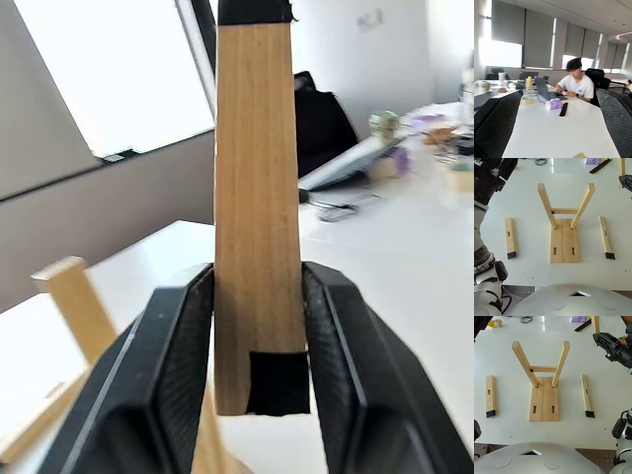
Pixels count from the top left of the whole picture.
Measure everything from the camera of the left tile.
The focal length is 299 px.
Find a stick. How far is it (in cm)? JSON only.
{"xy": [254, 198], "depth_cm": 10.0}
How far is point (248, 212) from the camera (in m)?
0.10
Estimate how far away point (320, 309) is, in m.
0.07
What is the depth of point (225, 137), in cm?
10.3
